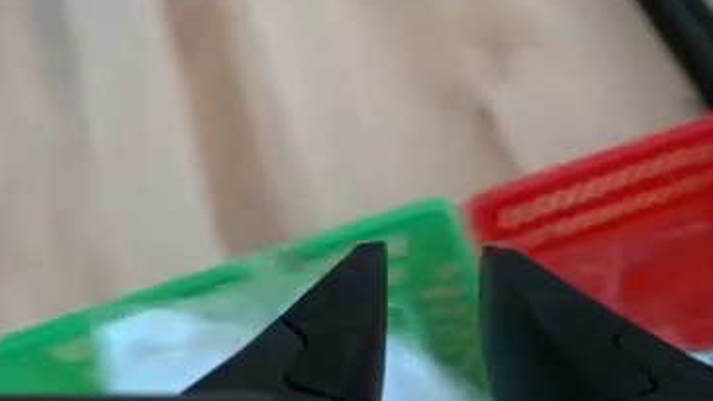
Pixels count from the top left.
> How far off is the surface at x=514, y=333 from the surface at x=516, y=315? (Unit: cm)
0.3 centimetres
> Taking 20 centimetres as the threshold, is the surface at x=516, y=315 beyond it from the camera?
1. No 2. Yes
1
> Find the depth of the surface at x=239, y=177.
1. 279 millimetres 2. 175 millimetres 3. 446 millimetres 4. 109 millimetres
1
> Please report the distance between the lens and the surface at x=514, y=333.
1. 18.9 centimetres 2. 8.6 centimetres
2
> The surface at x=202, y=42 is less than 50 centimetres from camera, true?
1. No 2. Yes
2
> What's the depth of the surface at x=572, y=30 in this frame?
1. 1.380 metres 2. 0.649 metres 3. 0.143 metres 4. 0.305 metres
4
